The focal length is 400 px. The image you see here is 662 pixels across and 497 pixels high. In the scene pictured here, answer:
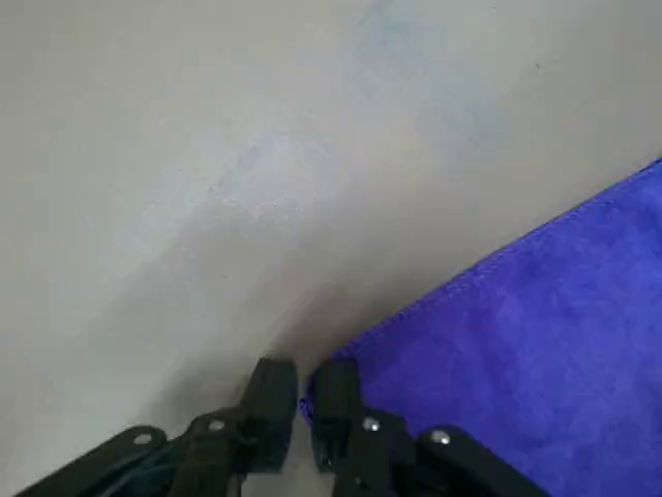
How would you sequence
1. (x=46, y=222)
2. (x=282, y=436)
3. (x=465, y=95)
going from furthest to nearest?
(x=465, y=95) → (x=46, y=222) → (x=282, y=436)

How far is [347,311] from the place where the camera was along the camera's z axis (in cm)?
17.8

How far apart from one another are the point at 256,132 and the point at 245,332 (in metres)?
0.09

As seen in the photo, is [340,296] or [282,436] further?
[340,296]

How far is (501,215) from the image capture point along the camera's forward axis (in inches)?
7.42

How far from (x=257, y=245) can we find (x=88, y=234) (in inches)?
2.70

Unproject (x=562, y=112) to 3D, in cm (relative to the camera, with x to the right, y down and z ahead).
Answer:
(11.1, -6.8, 19.3)

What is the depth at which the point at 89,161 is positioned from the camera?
163 millimetres

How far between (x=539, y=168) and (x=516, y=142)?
0.02 metres

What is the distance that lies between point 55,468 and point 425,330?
164 mm

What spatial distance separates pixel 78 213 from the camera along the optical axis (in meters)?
0.16

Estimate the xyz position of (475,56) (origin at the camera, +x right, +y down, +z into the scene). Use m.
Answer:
(0.066, -0.092, 0.187)

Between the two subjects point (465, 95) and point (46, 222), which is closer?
point (46, 222)

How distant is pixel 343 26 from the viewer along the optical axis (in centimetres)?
17.8

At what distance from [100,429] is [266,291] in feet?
0.29

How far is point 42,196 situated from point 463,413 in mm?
203

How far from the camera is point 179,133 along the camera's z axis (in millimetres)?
168

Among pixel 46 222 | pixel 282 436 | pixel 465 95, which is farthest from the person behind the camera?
pixel 465 95

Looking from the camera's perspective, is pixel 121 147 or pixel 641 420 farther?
pixel 641 420

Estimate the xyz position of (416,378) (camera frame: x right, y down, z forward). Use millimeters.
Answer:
(37, 56, 179)

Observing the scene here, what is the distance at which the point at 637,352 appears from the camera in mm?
195

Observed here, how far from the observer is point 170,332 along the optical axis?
168 millimetres

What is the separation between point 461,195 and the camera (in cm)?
18.6
